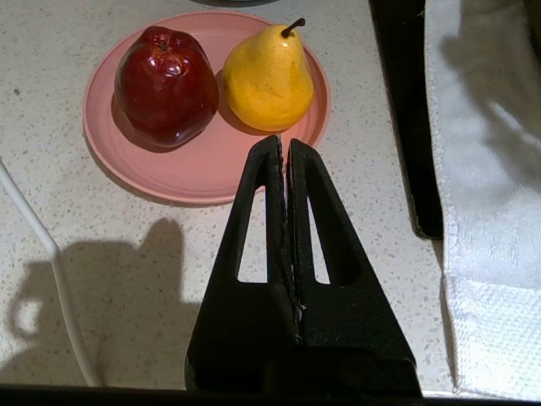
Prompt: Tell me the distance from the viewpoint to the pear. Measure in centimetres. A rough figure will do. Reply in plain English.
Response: The depth of the pear is 30 centimetres.

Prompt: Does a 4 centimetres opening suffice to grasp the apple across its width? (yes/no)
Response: no

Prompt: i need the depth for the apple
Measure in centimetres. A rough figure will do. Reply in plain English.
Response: The z-distance from the camera to the apple is 28 centimetres.

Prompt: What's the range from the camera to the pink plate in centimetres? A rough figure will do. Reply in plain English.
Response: The distance from the camera to the pink plate is 32 centimetres.

